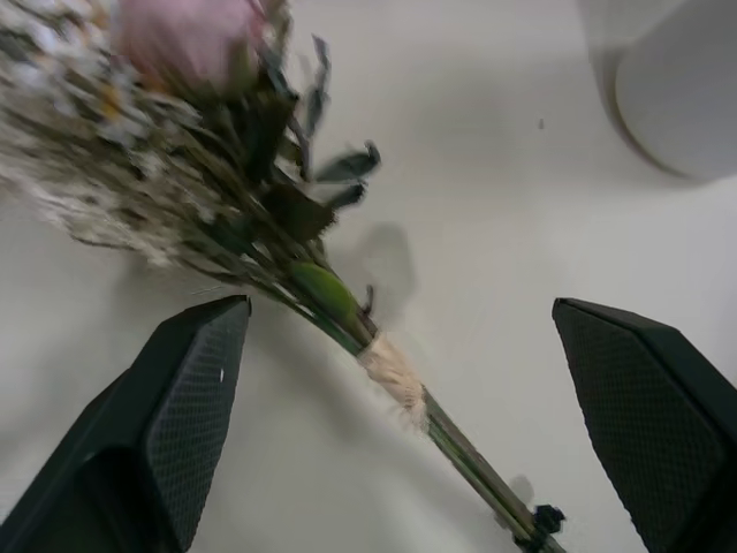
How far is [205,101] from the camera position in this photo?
11.4 cm

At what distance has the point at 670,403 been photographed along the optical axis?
2.59 inches

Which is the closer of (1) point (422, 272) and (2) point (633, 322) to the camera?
(2) point (633, 322)

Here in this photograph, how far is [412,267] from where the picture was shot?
0.19 meters

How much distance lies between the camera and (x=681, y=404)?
0.210 ft

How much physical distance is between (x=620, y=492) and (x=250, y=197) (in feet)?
0.36

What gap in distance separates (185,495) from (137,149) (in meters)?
0.09

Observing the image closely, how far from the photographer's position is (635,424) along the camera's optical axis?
0.07 m

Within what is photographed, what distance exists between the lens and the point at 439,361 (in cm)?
17.5

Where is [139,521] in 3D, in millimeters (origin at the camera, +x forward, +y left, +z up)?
(61, 31, -33)

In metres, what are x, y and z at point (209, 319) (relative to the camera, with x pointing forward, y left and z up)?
(0.081, 0.028, -0.007)

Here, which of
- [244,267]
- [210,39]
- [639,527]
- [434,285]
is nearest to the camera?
[639,527]

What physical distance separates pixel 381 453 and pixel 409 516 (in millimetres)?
24

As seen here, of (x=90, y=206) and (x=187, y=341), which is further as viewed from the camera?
(x=90, y=206)

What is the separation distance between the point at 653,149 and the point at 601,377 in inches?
7.27

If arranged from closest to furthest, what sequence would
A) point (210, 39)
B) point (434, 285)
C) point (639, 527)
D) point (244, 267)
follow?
point (639, 527), point (210, 39), point (244, 267), point (434, 285)

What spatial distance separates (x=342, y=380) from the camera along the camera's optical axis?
0.17m

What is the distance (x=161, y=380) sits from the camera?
6.5 centimetres

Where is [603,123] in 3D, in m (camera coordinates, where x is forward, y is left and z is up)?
(0.223, -0.117, 0.077)

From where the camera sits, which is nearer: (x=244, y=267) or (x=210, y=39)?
(x=210, y=39)

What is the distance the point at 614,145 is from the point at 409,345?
14.5 cm

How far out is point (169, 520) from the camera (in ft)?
0.21
